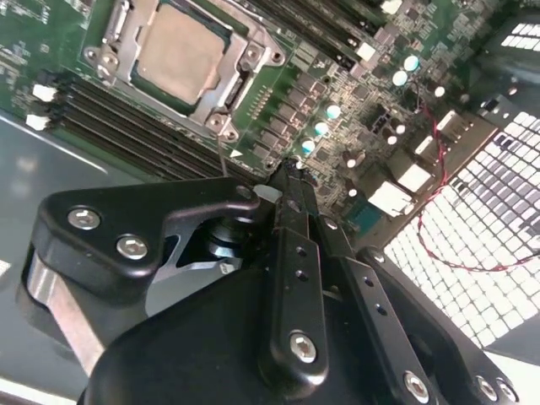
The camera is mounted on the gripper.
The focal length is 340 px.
the spot at (334, 63) depth from viewpoint = 19cm.
estimated depth of the spot at (446, 89) = 20cm.
measured distance the spot at (423, 53) to the spot at (334, 63) = 5cm.
camera-to-spot at (452, 387) distance = 8cm.
depth to the spot at (273, 56) = 19cm.
the spot at (450, 342) depth = 9cm.
the spot at (446, 89) distance from the spot at (195, 332) = 20cm.
